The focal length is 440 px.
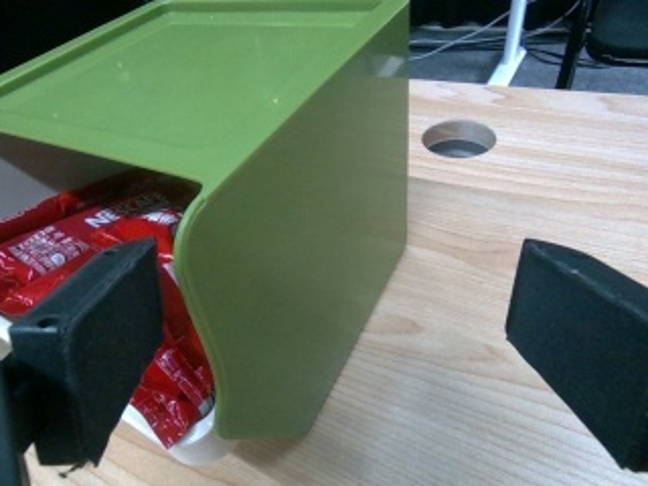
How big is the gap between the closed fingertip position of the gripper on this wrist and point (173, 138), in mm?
52

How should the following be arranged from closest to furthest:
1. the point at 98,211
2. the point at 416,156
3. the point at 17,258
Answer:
the point at 17,258 → the point at 98,211 → the point at 416,156

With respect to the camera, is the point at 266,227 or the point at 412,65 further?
the point at 412,65

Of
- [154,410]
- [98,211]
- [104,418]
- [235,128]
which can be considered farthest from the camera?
[98,211]

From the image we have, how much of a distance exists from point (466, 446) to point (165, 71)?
0.18m

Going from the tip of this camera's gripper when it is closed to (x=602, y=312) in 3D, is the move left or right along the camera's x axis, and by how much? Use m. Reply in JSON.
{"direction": "right", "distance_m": 0.045}

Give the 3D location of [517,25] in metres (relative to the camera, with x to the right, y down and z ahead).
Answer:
(0.663, -0.751, 1.561)

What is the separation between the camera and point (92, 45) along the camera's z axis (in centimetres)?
18.4

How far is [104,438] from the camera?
0.225 feet

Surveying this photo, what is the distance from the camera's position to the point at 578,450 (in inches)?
6.59

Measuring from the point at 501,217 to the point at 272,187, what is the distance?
18.9 cm

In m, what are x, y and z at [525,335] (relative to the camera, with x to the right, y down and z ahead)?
(0.041, 0.019, 0.094)

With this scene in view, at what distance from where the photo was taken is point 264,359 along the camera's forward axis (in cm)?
12.8

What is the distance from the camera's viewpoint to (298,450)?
0.18 metres

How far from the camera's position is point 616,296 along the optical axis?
0.239ft

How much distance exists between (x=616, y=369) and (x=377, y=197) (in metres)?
0.12

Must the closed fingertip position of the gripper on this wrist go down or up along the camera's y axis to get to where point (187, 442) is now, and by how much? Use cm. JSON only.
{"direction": "down", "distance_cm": 5.3}

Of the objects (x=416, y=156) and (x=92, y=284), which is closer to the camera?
(x=92, y=284)

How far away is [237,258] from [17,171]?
0.438 ft

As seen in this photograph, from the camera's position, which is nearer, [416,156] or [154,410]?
[154,410]

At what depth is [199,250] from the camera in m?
0.09

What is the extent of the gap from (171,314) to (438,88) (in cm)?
32.6

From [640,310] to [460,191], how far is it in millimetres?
220

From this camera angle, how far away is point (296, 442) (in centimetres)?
17.9

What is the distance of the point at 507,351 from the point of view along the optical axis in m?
0.20

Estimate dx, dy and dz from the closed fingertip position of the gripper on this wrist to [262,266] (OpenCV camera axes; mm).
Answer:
(-17, 0, 2)

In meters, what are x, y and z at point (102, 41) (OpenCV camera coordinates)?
(-0.099, -0.090, 0.188)
